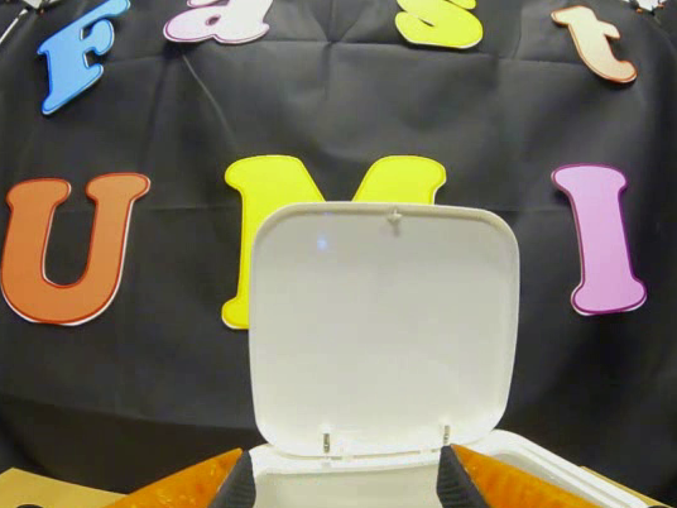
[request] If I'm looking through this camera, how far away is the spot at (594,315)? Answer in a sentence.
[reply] The image puts the spot at (594,315) at a depth of 54.9 centimeters.
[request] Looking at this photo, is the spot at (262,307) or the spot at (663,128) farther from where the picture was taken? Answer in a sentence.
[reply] Between the spot at (262,307) and the spot at (663,128), the object deeper in the scene is the spot at (663,128).
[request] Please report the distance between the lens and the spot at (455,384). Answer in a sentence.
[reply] As far as I can tell, the spot at (455,384) is 24.8 centimeters from the camera.
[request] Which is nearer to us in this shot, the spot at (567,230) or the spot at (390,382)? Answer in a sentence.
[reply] Weighing the spot at (567,230) against the spot at (390,382) for camera distance, the nearer is the spot at (390,382).
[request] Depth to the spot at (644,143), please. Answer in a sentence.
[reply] The distance between the lens and the spot at (644,143) is 59.6 centimeters.
